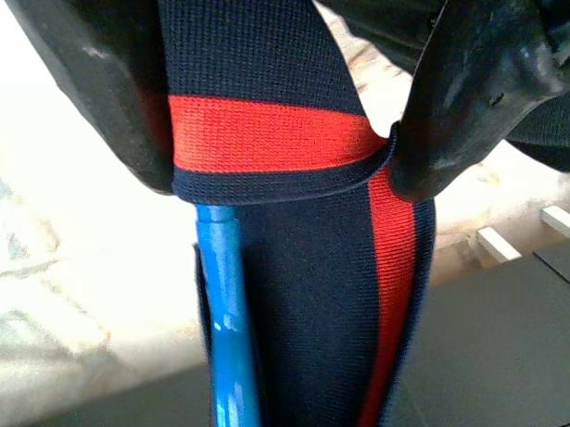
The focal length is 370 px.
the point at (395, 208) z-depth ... 0.107 metres
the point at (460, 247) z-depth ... 0.968 metres
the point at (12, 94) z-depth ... 0.683 metres
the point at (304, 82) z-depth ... 0.077 metres
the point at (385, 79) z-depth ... 0.747 metres
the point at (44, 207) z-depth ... 0.798 metres
